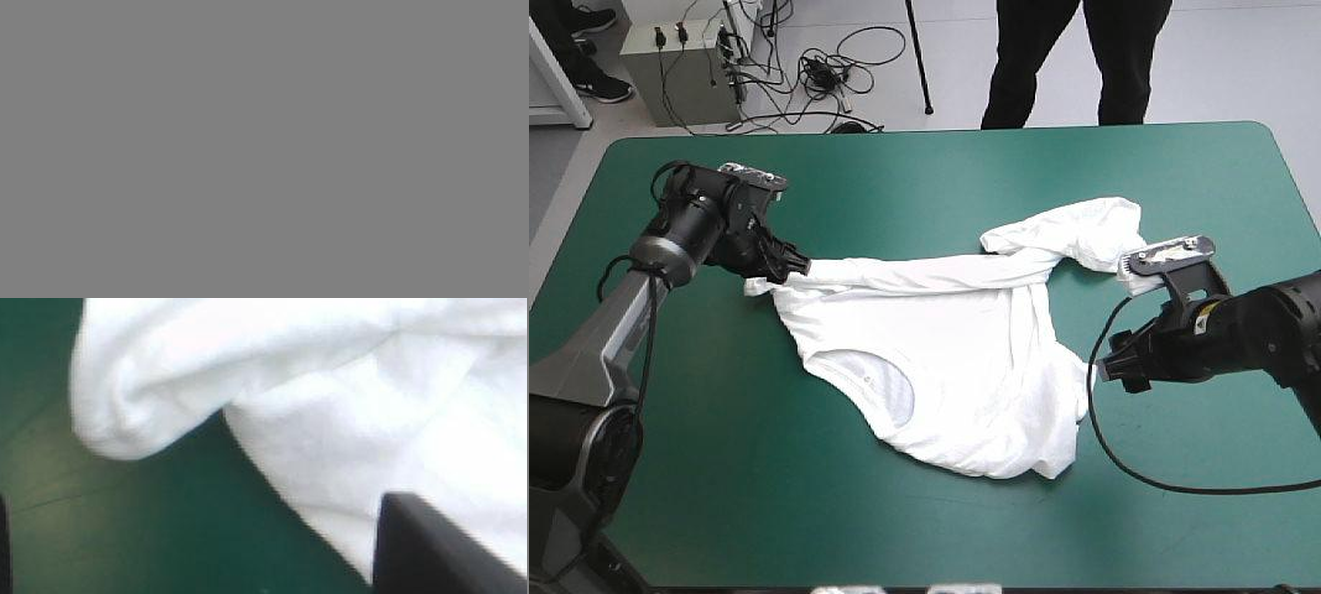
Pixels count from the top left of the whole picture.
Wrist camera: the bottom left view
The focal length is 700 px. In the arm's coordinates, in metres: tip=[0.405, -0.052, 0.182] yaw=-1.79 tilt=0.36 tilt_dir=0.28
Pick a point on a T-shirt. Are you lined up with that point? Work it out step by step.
T-shirt: pixel (425, 336)
Going straight down, the gripper lands at: (244, 455)
Error right in the image: about 0.048 m
Error up in the image: about 0.031 m
Image right, in the arm's axes = (cos(yaw), sin(yaw)) = (cos(-1.79), sin(-1.79)) = (-0.217, -0.976)
Image up, in the arm's axes = (-sin(yaw), cos(yaw)) = (0.976, -0.217)
Move = error right * image right + error up * image up = 0.048 * (-0.217, -0.976) + 0.031 * (0.976, -0.217) = (0.020, -0.054) m
Target = tip + move = (0.405, -0.052) + (0.020, -0.054) = (0.425, -0.106) m
Distance to move = sqrt(0.020^2 + (-0.054)^2) = 0.058 m
Lined up (within 0.02 m)? 0.058 >= 0.02, so no
